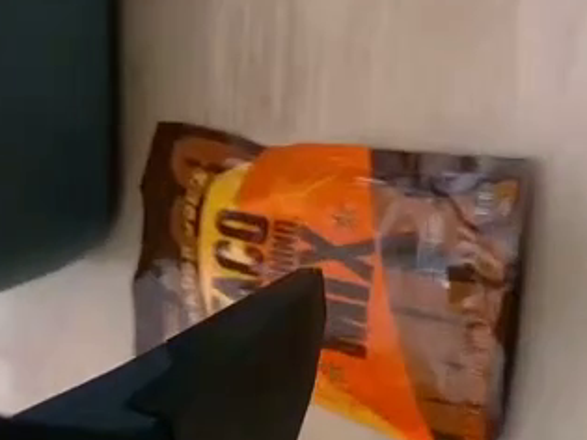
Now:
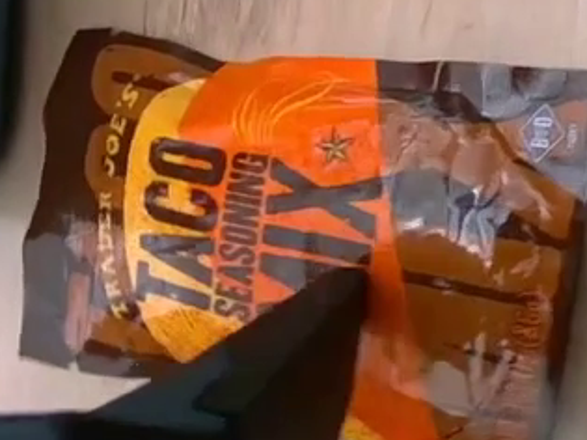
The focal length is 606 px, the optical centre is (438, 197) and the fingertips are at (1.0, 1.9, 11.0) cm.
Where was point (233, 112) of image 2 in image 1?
[272, 189]
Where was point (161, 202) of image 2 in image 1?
[225, 255]
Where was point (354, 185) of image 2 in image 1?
[357, 244]
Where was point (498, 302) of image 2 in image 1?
[456, 326]
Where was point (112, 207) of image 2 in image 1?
[192, 258]
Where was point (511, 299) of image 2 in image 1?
[465, 324]
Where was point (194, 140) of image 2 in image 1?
[246, 211]
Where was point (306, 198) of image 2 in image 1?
[325, 253]
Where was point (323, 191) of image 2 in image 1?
[336, 248]
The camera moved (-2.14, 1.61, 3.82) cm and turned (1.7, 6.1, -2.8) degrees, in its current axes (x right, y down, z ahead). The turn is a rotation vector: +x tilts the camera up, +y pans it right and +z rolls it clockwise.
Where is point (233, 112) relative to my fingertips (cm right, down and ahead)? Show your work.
Same point in image 1: (272, 189)
Lens distortion: small
Corrected for the turn = (272, 189) rotated by (-1.7, -6.1, 2.8) degrees = (201, 197)
Parallax in y = 197 - 112 = 85 px
Pixels from centre = 197 - 197 = 0 px
Depth = (focal length · move down - pixels from centre · move ahead) / parallax = (606 · 1.61 - 0 · 3.82) / 85 = (975.66 - 0) / 85 = 975.66 / 85 = 11.5 cm
Right of the camera = (x - centre x) · depth / focal length = (233 - 438) · 11.5 / 606 = -3.9 cm
Down from the camera = (y - centre y) · depth / focal length = (112 - 197) · 11.5 / 606 = -1.6 cm
Offset = (right, down, depth) - fingertips = (-3.9, -1.6, 11.5) - (1.0, 1.9, 11.0) = (-4.9, -3.5, 0.5) cm
Would the fingertips close on that exact spot? no
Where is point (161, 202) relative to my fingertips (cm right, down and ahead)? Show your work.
Same point in image 1: (225, 255)
Lens distortion: small
Corrected for the turn = (225, 255) rotated by (-1.7, -6.1, 2.8) degrees = (145, 264)
Parallax in y = 264 - 202 = 62 px
Pixels from centre = 264 - 197 = 67 px
Depth = (focal length · move down - pixels from centre · move ahead) / parallax = (606 · 1.61 - 67 · 3.82) / 62 = (975.66 - 255.94) / 62 = 719.72 / 62 = 11.6 cm
Right of the camera = (x - centre x) · depth / focal length = (161 - 438) · 11.6 / 606 = -5.3 cm
Down from the camera = (y - centre y) · depth / focal length = (202 - 197) · 11.6 / 606 = 0.1 cm
Offset = (right, down, depth) - fingertips = (-5.3, 0.1, 11.6) - (1.0, 1.9, 11.0) = (-6.3, -1.8, 0.6) cm
Would the fingertips close on that exact spot? no
